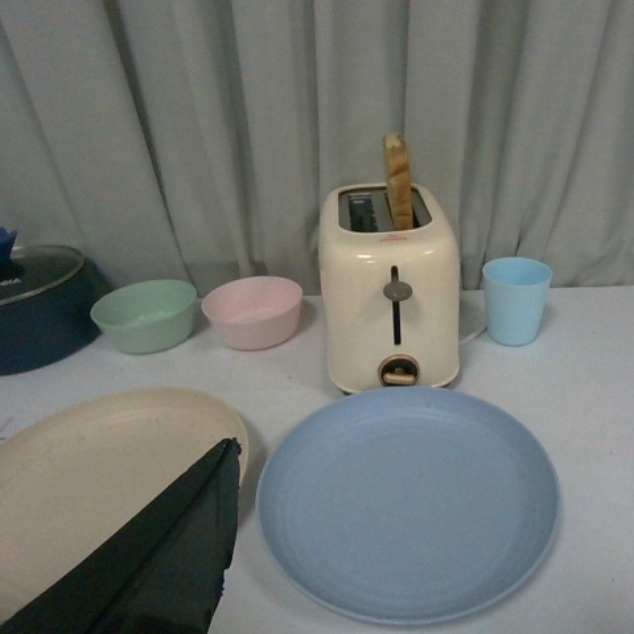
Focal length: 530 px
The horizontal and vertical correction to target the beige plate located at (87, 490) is 0.256 m to the left and 0.263 m down.
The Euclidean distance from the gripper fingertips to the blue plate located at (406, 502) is 0.328 m.
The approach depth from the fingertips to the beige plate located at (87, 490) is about 0.224 m.
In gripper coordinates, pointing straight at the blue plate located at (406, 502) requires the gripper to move down.
